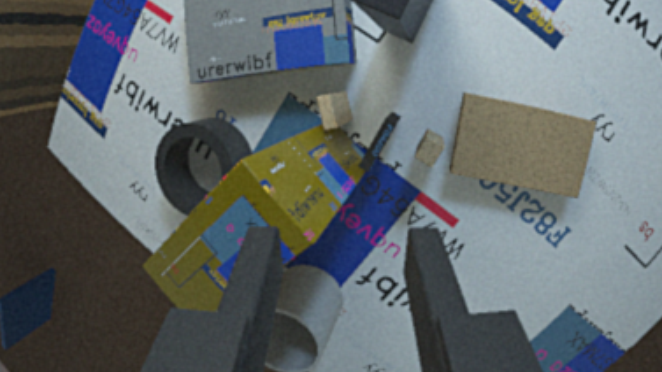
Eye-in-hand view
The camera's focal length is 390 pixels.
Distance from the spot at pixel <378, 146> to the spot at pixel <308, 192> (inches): 4.1
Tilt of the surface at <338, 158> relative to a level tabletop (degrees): 90
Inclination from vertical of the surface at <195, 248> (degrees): 90
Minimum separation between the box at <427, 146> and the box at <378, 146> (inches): 1.1
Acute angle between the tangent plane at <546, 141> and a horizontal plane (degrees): 0
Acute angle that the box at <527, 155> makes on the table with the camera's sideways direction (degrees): 7
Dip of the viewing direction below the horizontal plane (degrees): 68
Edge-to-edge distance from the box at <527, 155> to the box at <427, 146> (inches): 0.5
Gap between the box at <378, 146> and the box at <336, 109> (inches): 1.2
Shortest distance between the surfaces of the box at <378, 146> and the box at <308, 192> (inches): 0.2
